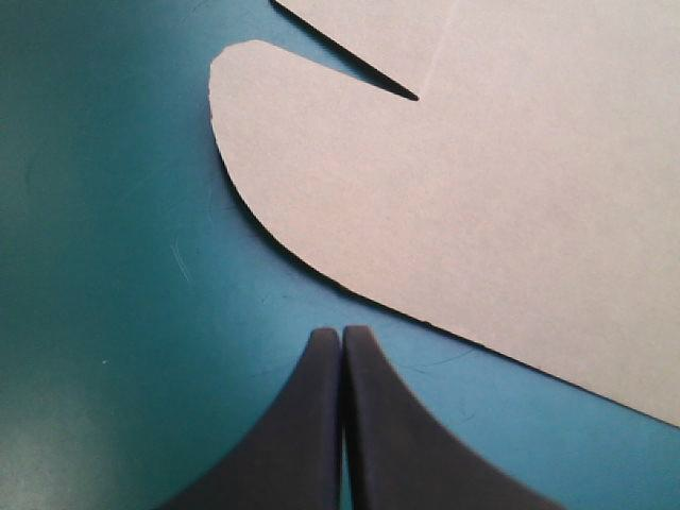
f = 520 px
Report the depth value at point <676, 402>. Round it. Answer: Estimated at 9 inches.
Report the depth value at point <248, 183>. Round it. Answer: Estimated at 9 inches.
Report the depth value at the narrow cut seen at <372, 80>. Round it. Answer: Estimated at 10 inches.
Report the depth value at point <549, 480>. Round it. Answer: Estimated at 8 inches.
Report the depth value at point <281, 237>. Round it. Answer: Estimated at 9 inches.
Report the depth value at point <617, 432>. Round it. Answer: Estimated at 8 inches.
